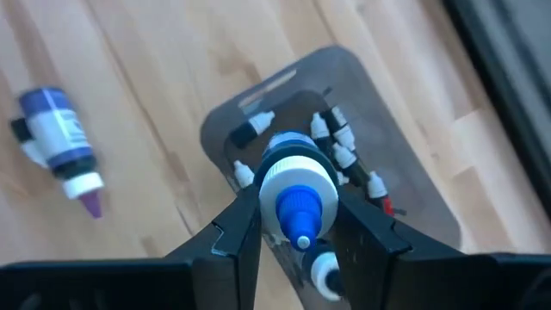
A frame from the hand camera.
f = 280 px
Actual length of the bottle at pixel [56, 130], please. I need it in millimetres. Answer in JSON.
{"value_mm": 120}
